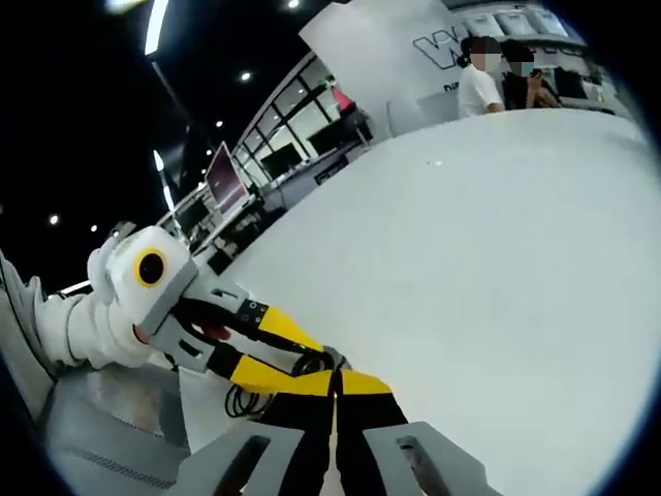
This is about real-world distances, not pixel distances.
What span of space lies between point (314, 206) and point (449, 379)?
1.741 ft

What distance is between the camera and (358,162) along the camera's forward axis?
78.8 cm

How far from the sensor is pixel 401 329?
0.146 m

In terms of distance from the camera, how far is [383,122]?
6.267ft

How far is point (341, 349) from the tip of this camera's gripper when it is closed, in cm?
3.5

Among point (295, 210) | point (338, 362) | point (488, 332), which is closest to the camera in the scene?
point (488, 332)

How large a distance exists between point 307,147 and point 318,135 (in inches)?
24.83

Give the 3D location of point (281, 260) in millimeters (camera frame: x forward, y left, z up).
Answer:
(380, 92, 2)

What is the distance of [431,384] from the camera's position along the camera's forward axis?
0.102 metres

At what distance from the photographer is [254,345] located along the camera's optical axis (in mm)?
223

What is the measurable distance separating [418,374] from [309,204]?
58.6 centimetres

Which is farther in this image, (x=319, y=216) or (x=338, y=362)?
(x=319, y=216)

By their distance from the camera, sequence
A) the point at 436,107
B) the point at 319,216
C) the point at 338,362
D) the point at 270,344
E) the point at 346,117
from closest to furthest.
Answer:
the point at 338,362 → the point at 270,344 → the point at 319,216 → the point at 436,107 → the point at 346,117

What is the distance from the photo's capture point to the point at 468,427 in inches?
2.74

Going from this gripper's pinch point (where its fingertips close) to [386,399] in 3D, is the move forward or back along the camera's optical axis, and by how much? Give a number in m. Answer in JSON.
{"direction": "back", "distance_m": 0.050}

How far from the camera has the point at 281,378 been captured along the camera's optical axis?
121 mm

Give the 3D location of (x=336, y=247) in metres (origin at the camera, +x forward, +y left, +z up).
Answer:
(0.303, -0.004, 0.020)

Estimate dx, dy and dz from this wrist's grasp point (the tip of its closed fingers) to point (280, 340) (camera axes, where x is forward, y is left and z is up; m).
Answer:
(0.017, 0.041, 0.007)

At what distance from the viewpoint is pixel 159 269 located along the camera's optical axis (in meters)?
0.126

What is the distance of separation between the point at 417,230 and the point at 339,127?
10.091 feet

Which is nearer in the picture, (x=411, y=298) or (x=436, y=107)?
(x=411, y=298)

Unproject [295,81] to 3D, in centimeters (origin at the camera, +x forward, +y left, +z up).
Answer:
(260.0, 60.7, 293.4)

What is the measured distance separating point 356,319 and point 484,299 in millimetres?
104

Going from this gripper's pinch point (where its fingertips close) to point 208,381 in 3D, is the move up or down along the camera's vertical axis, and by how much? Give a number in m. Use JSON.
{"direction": "down", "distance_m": 0.088}

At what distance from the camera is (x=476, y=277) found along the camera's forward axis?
13.9cm

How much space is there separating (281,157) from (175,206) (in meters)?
3.325

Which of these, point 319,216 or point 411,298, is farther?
point 319,216
